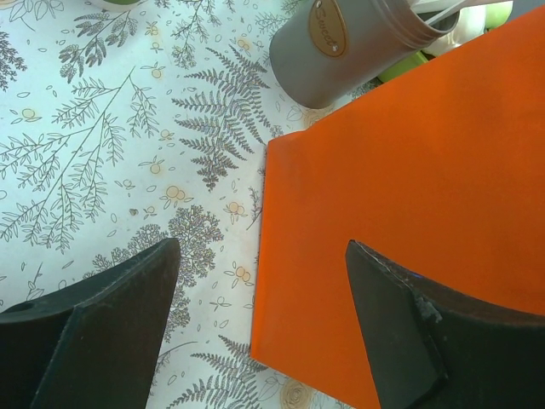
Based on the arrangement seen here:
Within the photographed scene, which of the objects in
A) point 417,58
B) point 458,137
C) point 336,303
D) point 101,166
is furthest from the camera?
point 417,58

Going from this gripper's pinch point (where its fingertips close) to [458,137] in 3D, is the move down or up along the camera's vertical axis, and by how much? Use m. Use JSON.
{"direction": "up", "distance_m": 0.055}

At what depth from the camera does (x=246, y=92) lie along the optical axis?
0.35m

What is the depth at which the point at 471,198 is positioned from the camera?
0.17 m

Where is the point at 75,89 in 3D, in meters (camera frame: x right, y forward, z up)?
(-0.150, 0.261, 0.093)

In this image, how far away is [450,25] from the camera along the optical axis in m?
0.29

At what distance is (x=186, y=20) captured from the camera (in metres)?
0.32

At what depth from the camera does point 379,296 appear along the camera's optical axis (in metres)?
0.11

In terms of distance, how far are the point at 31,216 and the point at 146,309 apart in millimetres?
178

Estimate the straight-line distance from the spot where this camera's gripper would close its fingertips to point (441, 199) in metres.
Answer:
0.11

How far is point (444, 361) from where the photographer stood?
0.230ft

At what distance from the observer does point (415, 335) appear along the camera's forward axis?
0.271ft

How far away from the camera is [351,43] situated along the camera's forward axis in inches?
11.59

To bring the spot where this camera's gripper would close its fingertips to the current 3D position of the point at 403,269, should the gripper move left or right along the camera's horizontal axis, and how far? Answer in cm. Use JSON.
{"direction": "right", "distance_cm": 4.6}

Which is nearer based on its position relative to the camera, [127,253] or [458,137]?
[458,137]

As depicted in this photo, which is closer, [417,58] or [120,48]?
[120,48]

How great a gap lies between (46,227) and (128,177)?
0.07m

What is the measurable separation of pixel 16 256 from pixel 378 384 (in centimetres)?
23.8

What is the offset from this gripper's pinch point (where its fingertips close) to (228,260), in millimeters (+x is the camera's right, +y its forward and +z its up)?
(-33, 160, -31)

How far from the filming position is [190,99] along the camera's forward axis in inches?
12.30

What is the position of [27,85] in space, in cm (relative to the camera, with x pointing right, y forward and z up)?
(-17.6, 24.3, 9.0)

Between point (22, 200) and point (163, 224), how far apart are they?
0.10 meters

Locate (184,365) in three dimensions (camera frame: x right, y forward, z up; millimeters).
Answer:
(-67, 273, -130)

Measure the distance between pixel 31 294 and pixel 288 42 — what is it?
1.044ft

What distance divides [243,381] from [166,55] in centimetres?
30.5

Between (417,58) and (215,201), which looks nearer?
(215,201)

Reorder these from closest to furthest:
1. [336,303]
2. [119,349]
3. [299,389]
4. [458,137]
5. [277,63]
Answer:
[119,349], [458,137], [336,303], [299,389], [277,63]
